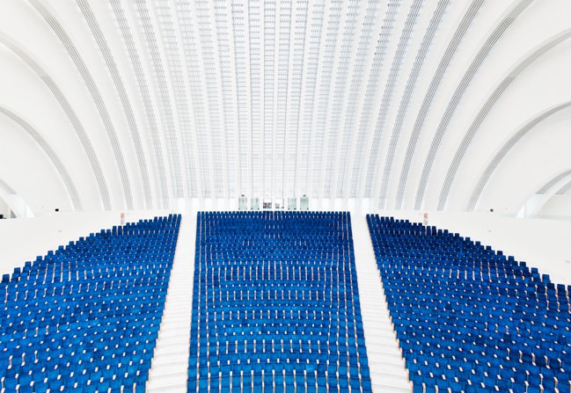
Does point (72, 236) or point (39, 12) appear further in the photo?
point (72, 236)

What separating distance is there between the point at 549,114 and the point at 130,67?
18047 mm

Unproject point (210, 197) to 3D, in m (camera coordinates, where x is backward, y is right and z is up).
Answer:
(-23.09, -4.75, -0.10)

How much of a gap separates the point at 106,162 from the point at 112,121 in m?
2.53

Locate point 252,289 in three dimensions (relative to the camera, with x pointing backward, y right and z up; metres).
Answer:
(-12.09, -1.13, -3.13)

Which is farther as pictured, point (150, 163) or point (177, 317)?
point (150, 163)

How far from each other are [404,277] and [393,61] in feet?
33.7

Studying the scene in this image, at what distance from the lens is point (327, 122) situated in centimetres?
2024

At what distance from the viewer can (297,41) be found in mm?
16866

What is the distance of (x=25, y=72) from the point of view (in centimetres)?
1444

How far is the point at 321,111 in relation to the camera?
2006cm

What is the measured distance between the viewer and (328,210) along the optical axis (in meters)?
24.0

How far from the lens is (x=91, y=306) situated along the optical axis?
35.4 feet

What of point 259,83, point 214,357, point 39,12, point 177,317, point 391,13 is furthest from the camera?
point 259,83

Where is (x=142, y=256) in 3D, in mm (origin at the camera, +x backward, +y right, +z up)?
(-14654, -5764, -2440)

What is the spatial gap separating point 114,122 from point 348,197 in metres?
14.1

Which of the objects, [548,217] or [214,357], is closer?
[214,357]

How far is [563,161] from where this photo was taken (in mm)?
14092

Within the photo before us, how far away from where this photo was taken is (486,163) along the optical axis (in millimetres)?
17023

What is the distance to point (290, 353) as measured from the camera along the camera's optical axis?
30.5ft

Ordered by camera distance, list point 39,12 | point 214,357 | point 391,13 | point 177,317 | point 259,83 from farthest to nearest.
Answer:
point 259,83 > point 391,13 > point 39,12 > point 177,317 > point 214,357

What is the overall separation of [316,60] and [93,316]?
46.5ft

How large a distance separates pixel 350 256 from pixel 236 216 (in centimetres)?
697
